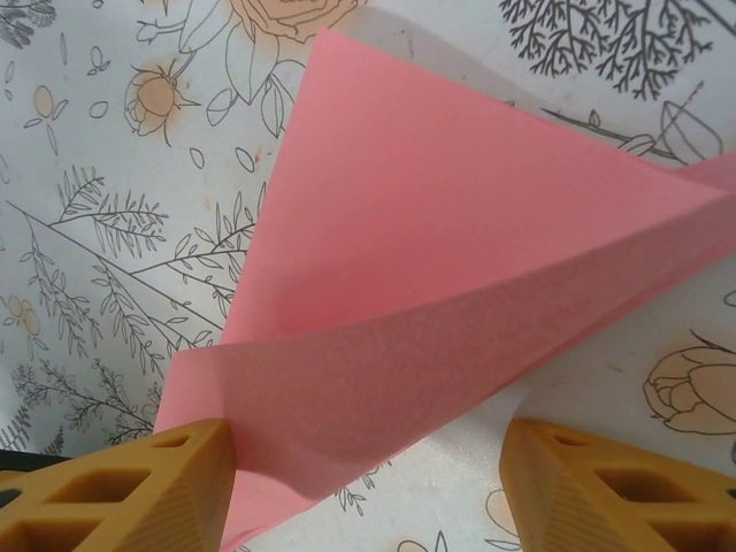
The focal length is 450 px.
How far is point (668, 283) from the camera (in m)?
0.076
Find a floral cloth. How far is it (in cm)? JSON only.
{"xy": [146, 109], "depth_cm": 12.1}
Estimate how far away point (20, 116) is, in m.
0.146
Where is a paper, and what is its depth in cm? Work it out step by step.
Location: (405, 288)
Endpoints: (307, 71), (500, 389)
Size in pixels = √((500 - 307)² + (389 - 71)²) = 372 px
True size ≈ 7.8 cm
Depth = focal length · true size / size in pixels = 450 · 7.8 / 372 = 9.4 cm
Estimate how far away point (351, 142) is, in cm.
9.4
